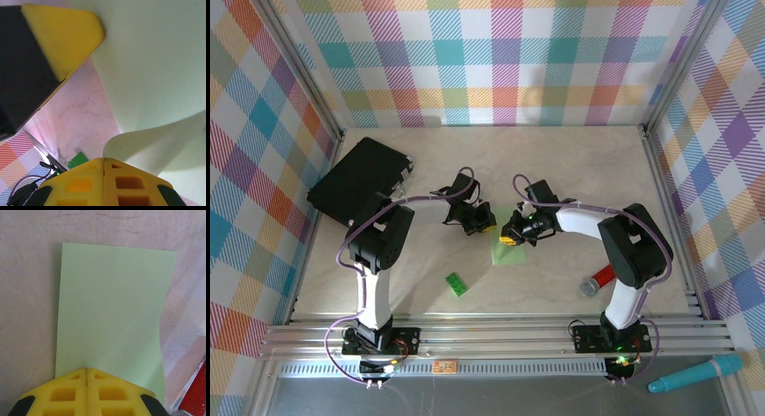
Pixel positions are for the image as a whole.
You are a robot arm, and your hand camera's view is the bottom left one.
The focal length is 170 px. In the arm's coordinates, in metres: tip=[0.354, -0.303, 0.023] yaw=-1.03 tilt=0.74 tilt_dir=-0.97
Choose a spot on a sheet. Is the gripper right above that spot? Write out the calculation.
Sheet: pixel (111, 309)
Where the gripper would land: (84, 375)
Error right in the image: about 0.018 m
Error up in the image: about 0.036 m
Image right, in the arm's axes = (cos(yaw), sin(yaw)) = (cos(-1.03), sin(-1.03)) = (0.515, -0.857)
Image up, in the arm's axes = (-sin(yaw), cos(yaw)) = (0.857, 0.515)
Move = error right * image right + error up * image up = 0.018 * (0.515, -0.857) + 0.036 * (0.857, 0.515) = (0.040, 0.003) m
New position = tip + move = (0.354, -0.303) + (0.040, 0.003) = (0.394, -0.300) m
Length of the move = sqrt(0.040^2 + 0.003^2) = 0.040 m
Lined up (within 0.02 m)? 0.040 >= 0.02, so no
